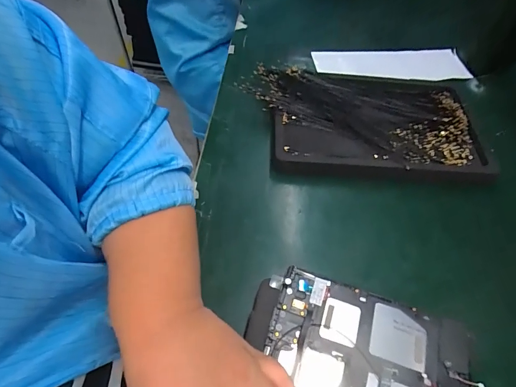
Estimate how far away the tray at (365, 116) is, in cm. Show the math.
Edges: (234, 85), (497, 173)
Physical span ≈ 33.2 cm
Span in the image = √((497 - 234)² + (173 - 85)²) = 277 px
Focal length ≈ 350 px
Distance from the camera = focal length × physical span / span in the image = 350 × 33.2 / 277 = 41.9 cm
